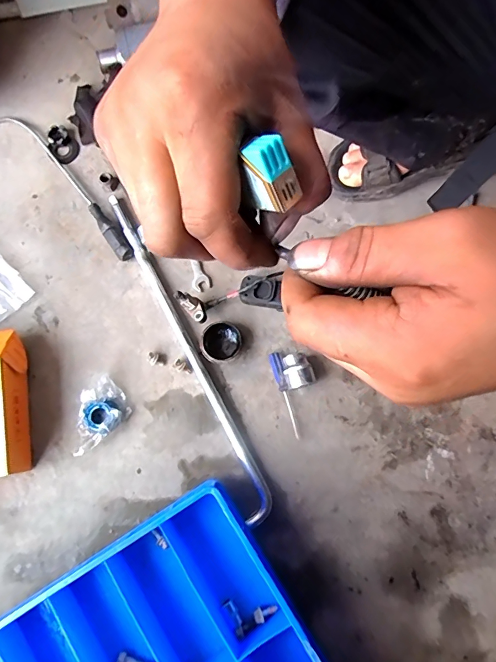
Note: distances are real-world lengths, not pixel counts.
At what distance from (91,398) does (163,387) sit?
9.4cm

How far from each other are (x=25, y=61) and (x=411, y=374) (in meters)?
0.806

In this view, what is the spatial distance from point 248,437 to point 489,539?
335 mm

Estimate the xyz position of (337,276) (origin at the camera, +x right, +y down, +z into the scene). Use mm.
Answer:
(36, -22, 170)

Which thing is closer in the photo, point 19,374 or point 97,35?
point 19,374

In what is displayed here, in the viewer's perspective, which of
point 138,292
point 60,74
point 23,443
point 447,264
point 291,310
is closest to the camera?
point 447,264

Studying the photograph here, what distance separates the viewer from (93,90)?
2.169 ft

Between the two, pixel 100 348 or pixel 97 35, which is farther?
pixel 97 35

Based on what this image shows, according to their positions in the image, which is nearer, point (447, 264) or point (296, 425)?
point (447, 264)

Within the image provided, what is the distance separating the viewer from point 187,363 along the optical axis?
0.579 metres

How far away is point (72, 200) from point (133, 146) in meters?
0.537

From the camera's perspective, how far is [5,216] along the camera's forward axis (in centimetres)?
62.5

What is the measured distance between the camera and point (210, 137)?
0.496 ft

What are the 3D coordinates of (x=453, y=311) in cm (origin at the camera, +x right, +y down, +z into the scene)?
(7.0, -0.7, 14.3)

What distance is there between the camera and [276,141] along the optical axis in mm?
153

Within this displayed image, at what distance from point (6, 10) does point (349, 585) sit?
999mm

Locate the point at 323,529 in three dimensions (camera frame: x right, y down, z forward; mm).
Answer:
(98, 256, 542)

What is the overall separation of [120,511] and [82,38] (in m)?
0.737

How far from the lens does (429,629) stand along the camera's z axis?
0.518 meters

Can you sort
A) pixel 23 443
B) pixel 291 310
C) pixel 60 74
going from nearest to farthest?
pixel 291 310
pixel 23 443
pixel 60 74

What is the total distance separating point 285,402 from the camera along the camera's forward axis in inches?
22.74

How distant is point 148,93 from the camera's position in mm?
151

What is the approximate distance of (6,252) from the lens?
2.007 ft
